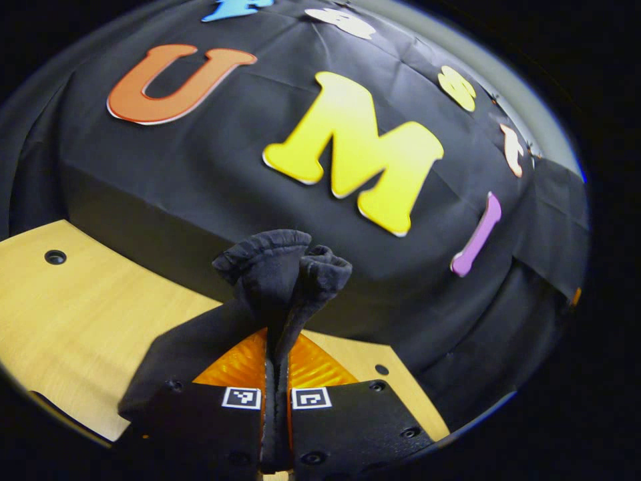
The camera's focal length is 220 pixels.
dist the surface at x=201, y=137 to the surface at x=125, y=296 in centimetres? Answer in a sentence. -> The estimated distance from the surface at x=125, y=296 to the surface at x=201, y=137 is 38.5 cm.
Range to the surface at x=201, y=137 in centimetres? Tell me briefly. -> The depth of the surface at x=201, y=137 is 29.3 cm.
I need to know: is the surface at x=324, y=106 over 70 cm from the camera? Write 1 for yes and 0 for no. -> 0
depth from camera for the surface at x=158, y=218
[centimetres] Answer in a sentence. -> The z-distance from the camera to the surface at x=158, y=218 is 30.7 cm.
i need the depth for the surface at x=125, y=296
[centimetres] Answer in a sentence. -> From the look of it, the surface at x=125, y=296 is 27.7 cm from the camera.
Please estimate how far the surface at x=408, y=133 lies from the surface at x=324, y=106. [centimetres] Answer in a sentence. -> The real-world distance between the surface at x=408, y=133 and the surface at x=324, y=106 is approximately 19.6 cm.
